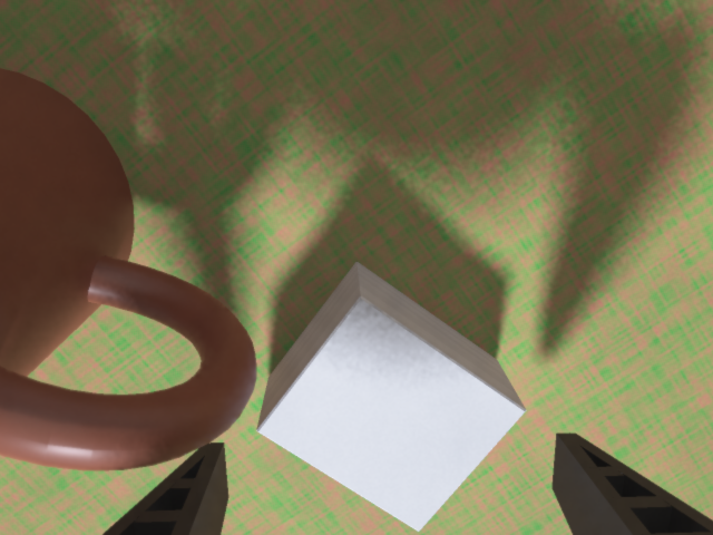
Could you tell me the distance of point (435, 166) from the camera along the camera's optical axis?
0.495ft

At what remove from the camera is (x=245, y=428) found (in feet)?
0.553

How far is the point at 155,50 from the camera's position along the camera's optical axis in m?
0.142

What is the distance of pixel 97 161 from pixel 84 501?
0.311 ft

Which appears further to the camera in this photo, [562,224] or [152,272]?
[562,224]

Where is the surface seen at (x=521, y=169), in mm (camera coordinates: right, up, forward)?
(39, 23, 152)

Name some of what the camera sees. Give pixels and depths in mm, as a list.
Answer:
- mug (16, 279): 95 mm
- block (388, 399): 138 mm

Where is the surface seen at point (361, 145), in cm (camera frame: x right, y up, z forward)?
(0.1, 2.8, 14.9)

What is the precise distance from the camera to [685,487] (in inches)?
6.99

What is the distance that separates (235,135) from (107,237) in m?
0.037

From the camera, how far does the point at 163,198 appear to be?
5.95 inches

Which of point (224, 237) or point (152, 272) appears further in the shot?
point (224, 237)

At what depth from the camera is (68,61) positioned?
0.142 metres

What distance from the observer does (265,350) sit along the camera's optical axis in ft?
0.533

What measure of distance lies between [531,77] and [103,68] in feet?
0.314

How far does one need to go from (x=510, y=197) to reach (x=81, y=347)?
111 mm

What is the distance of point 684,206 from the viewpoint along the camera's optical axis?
156mm
